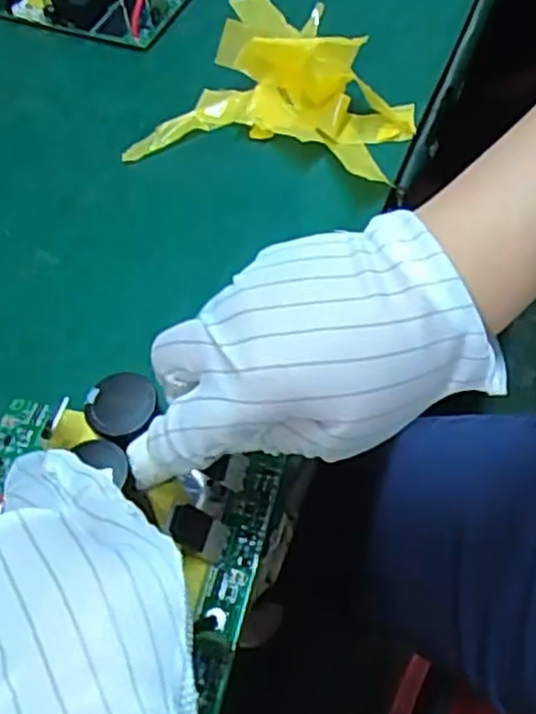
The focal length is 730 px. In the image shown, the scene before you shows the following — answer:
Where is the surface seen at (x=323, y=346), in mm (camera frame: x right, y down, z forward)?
(19, -4, 245)

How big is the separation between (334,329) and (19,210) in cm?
27.1

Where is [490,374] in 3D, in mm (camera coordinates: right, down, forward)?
(81, 6, 262)

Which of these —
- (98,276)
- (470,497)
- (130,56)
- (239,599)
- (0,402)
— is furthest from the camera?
(130,56)

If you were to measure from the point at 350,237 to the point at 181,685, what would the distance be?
16.2cm

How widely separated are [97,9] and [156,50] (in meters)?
0.060

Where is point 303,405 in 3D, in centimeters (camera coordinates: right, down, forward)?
(1.2, 1.6, 24.7)

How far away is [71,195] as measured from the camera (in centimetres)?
44.3

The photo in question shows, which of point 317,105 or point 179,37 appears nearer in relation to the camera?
point 317,105

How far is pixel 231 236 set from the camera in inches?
16.65

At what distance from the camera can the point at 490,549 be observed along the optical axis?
449mm

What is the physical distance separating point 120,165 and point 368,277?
0.825 ft

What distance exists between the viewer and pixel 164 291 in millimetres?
405

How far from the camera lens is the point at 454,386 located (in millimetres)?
265

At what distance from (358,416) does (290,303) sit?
0.046 m

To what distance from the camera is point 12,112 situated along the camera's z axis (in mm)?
483

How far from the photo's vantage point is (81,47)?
52.1 centimetres

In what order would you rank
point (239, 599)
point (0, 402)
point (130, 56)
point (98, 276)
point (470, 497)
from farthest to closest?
point (130, 56), point (470, 497), point (98, 276), point (0, 402), point (239, 599)

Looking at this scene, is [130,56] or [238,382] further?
[130,56]

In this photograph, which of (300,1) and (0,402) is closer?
(0,402)

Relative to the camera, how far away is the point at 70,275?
0.415 m

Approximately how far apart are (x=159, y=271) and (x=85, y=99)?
16.0 cm

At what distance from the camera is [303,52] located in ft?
1.464
